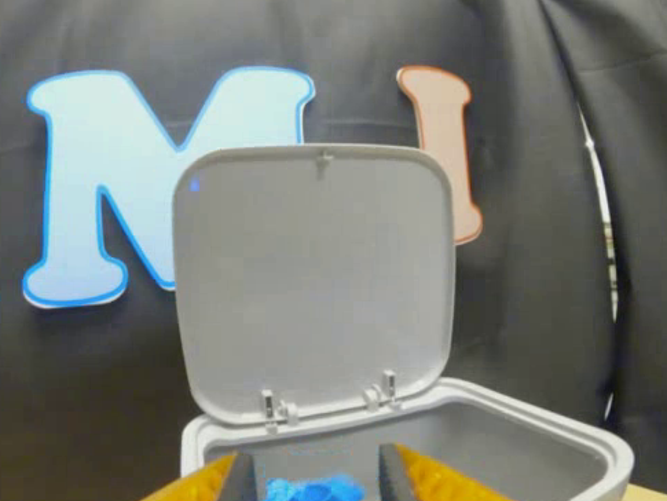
Prompt: Compute the depth of pixel (466, 241) in camera coordinates.
Options: 75.5 centimeters | 156.2 centimeters
Response: 75.5 centimeters

Prompt: Pixel (77, 487) closer than 19 centimeters to the lens?
Options: Yes | No
Response: No

Prompt: From where this photo was taken, how far away is pixel (215, 62)?
Options: 115.5 centimeters | 57.6 centimeters
Response: 57.6 centimeters

Prompt: Between pixel (297, 264) and pixel (466, 241), what's the distance?
Options: 24.0 centimeters | 51.1 centimeters | 11.2 centimeters
Response: 51.1 centimeters

Prompt: So how far is pixel (215, 62) from pixel (165, 409)?
Options: 55.9 centimeters | 12.8 centimeters | 6.1 centimeters | 26.7 centimeters
Response: 55.9 centimeters

Prompt: Give the depth of pixel (118, 212) relative to the camera.
Options: 90.7 centimeters | 49.5 centimeters | 166.4 centimeters
Response: 49.5 centimeters

